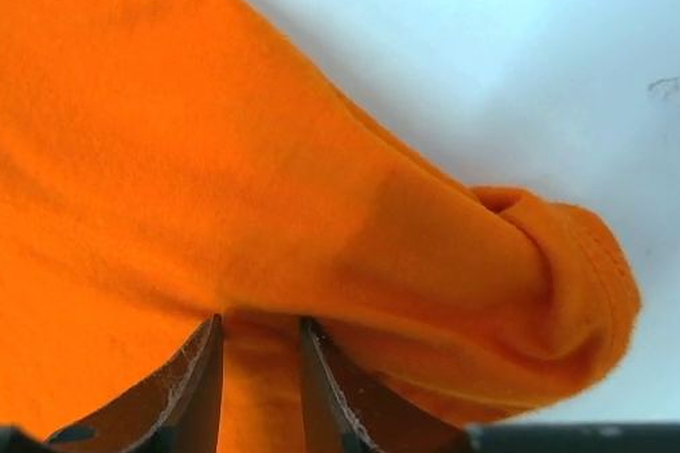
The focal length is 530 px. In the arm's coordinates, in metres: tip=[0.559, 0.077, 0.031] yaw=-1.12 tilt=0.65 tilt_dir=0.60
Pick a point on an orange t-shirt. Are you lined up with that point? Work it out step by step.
Orange t-shirt: at (94, 159)
Where the gripper would land if it went straight down: (261, 329)
Gap right in the image ≈ -0.046 m
Gap up in the image ≈ 0.049 m
Image right, in the arm's axes = (cos(yaw), sin(yaw)) = (cos(-1.12), sin(-1.12)) = (0.436, -0.900)
Image up, in the arm's axes = (-sin(yaw), cos(yaw)) = (0.900, 0.436)
Move = gap right · image right + gap up · image up = -0.046 · (0.436, -0.900) + 0.049 · (0.900, 0.436) = (0.024, 0.063) m
Target = tip + move = (0.559, 0.077) + (0.024, 0.063) = (0.583, 0.140) m
Distance to move = √(0.024² + 0.063²) = 0.067 m
Lined up (within 0.02 m)? 0.067 ≥ 0.02, so no
